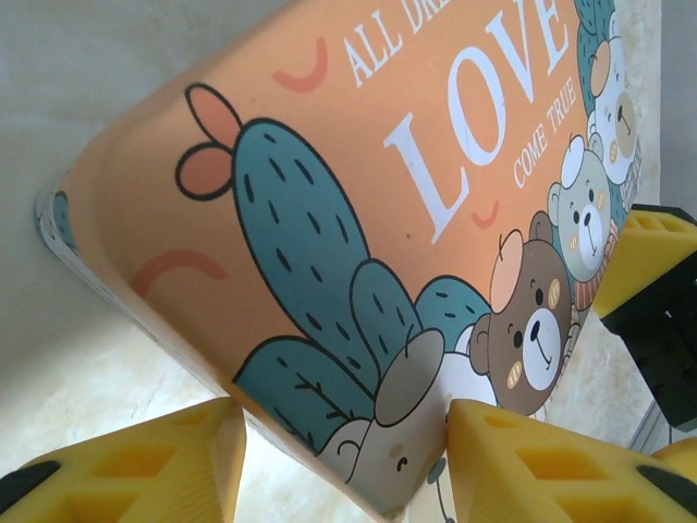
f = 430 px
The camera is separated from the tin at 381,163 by 7.5 centimetres.
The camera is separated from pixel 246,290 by 5.9 centimetres.
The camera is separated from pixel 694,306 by 19.8 centimetres.
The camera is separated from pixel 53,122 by 10.3 centimetres.
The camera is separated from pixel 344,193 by 6.9 centimetres.
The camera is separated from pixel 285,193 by 6.2 centimetres.
